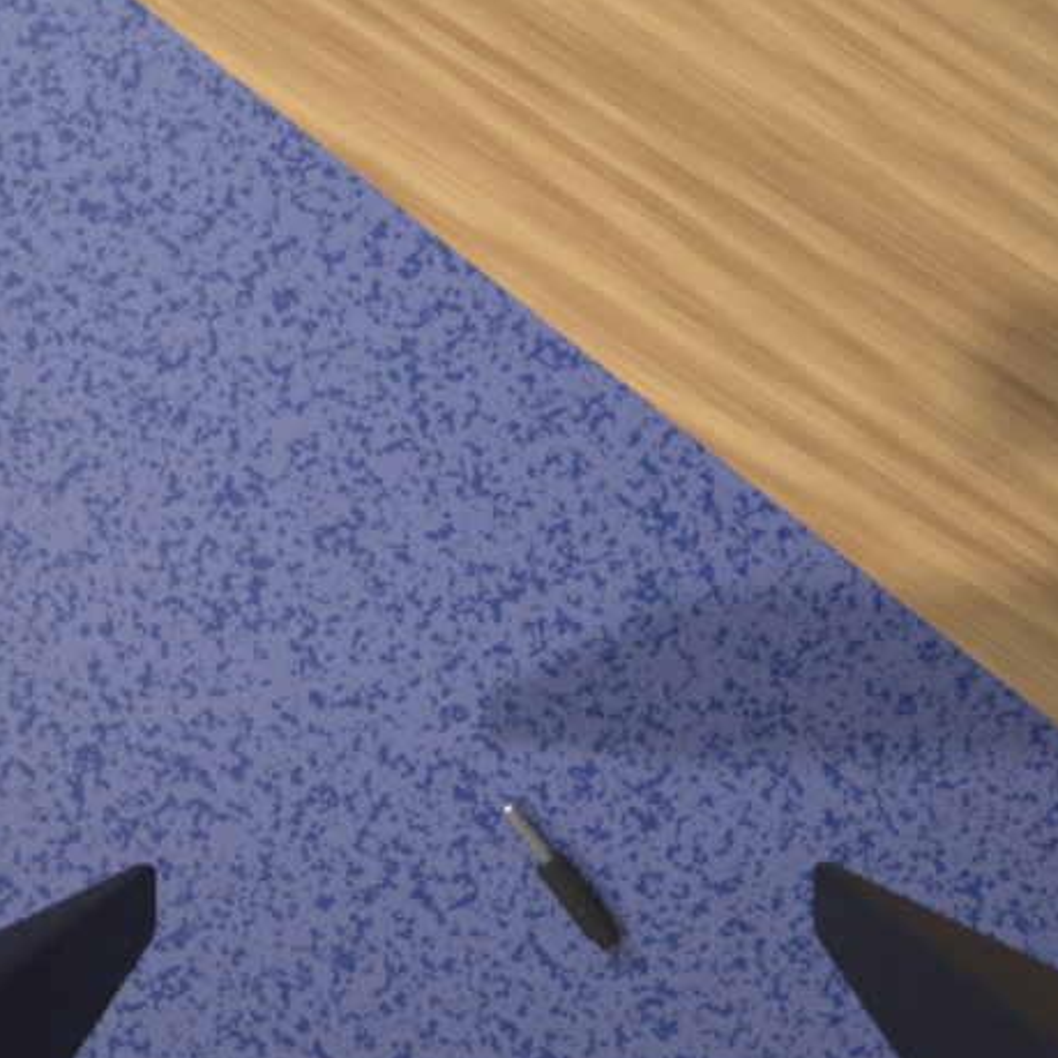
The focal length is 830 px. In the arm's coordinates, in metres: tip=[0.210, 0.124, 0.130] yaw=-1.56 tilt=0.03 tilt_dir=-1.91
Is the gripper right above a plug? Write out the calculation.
Plug: at (565, 883)
Where the gripper would land: (473, 741)
Offset right in the image: about 0.024 m
Offset up in the image: about -0.034 m
Image right, in the arm's axes = (cos(yaw), sin(yaw)) = (cos(-1.56), sin(-1.56)) = (0.011, -1.000)
Image up, in the arm's axes = (-sin(yaw), cos(yaw)) = (1.000, 0.011)
Move = offset right * image right + offset up * image up = 0.024 * (0.011, -1.000) + (-0.034) * (1.000, 0.011) = (-0.034, -0.024) m
Goal = tip + move = (0.210, 0.124) + (-0.034, -0.024) = (0.176, 0.100) m
Length of the move = sqrt((-0.034)^2 + (-0.024)^2) = 0.042 m
Lined up (within 0.02 m)? 0.042 >= 0.02, so no
